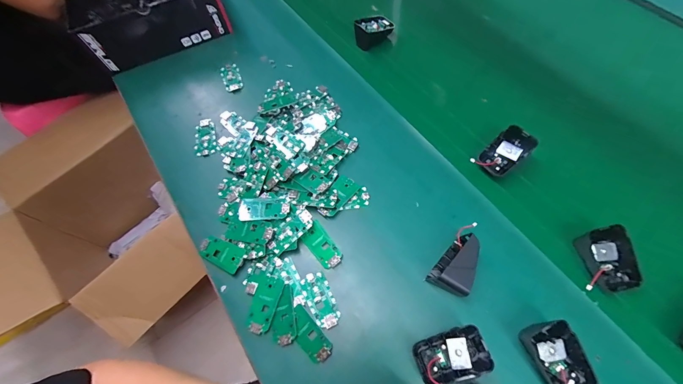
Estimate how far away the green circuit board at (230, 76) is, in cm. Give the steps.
Opposite edges: (227, 64), (236, 91)
Actual size ≈ 4.9 cm
Apparent size = √((236 - 227)² + (91 - 64)²) = 28 px
Focal length ≈ 320 px
Depth = focal length · actual size / apparent size = 320 · 4.9 / 28 = 56.0 cm
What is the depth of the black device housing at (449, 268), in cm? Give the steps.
Opposite edges: (473, 233), (445, 291)
Actual size ≈ 7.2 cm
Apparent size = √((473 - 445)² + (291 - 233)²) = 64 px
Depth = focal length · actual size / apparent size = 320 · 7.2 / 64 = 36.0 cm
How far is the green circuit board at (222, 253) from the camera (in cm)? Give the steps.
Opposite edges: (202, 242), (242, 264)
Actual size ≈ 5.7 cm
Apparent size = √((242 - 202)² + (264 - 242)²) = 46 px
Depth = focal length · actual size / apparent size = 320 · 5.7 / 46 = 39.7 cm
